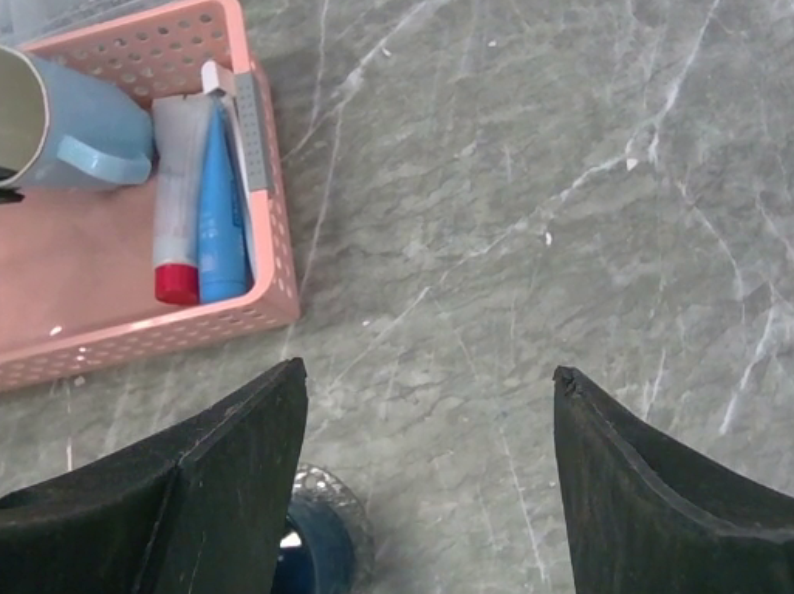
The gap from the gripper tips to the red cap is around 33 cm.
